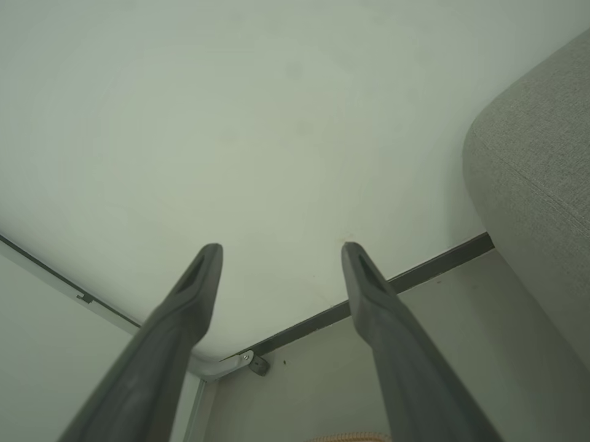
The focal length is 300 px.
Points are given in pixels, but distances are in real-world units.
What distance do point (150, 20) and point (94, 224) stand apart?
0.443 meters

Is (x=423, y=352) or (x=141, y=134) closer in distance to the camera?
(x=423, y=352)

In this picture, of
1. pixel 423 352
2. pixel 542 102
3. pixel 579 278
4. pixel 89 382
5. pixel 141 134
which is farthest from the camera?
pixel 89 382

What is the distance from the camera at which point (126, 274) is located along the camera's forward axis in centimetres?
76.1

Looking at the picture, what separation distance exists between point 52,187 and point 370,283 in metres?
0.755

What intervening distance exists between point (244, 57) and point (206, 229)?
34.8 centimetres

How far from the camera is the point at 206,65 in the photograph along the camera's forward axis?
1.574 ft

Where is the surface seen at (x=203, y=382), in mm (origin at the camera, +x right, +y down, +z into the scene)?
(-293, 519, 928)

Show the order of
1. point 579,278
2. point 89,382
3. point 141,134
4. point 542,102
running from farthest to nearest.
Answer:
point 89,382 → point 141,134 → point 542,102 → point 579,278

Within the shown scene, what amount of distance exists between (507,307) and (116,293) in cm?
91.7

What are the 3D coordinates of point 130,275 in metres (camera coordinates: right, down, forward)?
(-0.421, 0.140, 0.760)

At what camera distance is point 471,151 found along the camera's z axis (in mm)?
420

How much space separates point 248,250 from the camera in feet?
2.260

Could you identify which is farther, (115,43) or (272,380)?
(272,380)

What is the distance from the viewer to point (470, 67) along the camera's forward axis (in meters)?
0.453

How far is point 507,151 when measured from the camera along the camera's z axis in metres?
0.339

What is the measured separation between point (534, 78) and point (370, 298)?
440 millimetres

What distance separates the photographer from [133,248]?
708mm

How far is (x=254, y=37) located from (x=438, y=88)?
28.6 centimetres

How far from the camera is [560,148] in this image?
10.86 inches

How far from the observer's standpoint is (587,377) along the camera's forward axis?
39.6 centimetres

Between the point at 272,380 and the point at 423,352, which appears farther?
the point at 272,380

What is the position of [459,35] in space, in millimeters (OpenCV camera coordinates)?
(229, -258, 432)
